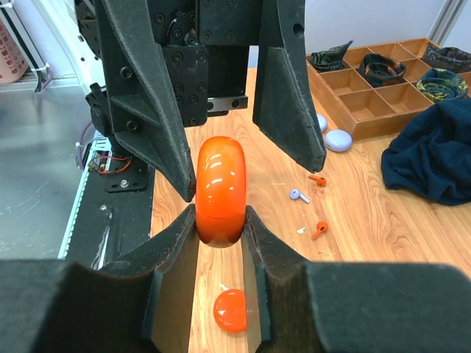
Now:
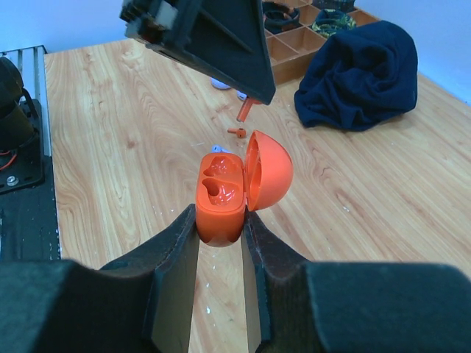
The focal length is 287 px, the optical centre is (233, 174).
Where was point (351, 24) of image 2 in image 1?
[462, 87]
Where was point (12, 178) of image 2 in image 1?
[125, 181]
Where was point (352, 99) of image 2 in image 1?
[445, 172]
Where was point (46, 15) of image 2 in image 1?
hidden
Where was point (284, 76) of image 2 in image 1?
[376, 131]
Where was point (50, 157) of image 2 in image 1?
[154, 169]
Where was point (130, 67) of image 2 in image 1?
hidden
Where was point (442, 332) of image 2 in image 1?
on the gripper
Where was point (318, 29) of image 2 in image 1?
[422, 89]
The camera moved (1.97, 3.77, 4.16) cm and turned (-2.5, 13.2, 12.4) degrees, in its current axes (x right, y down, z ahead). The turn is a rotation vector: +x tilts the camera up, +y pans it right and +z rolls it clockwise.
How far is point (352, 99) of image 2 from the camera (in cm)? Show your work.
Same point in image 1: (445, 172)
Lens distortion: small
Corrected for the turn = (445, 172) rotated by (2.5, -13.2, -12.4) degrees = (352, 127)
Disparity in y = 127 - 99 = 28 px
Pixels from centre = 127 - 174 = -47 px
Depth = (focal length * move down - pixels from centre * move ahead) / disparity = (287 * 3.77 - (-47) * 4.16) / 28 = (1081.99 - (-195.52)) / 28 = 1277.51 / 28 = 45.6 cm
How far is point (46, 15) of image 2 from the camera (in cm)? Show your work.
Same point in image 1: hidden, so can't triangulate
Depth ~ 59.0 cm
